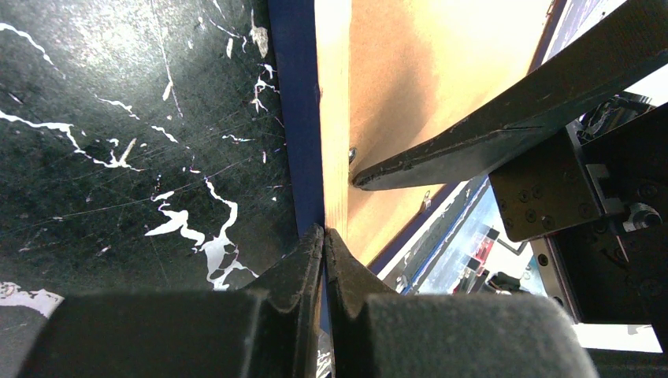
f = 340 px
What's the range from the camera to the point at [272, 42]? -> 104mm
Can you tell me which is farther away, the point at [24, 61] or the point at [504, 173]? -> the point at [504, 173]
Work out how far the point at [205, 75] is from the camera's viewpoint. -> 92mm
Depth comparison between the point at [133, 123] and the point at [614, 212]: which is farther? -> the point at [614, 212]
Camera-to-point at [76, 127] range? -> 75mm
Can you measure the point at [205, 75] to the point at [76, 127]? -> 34mm
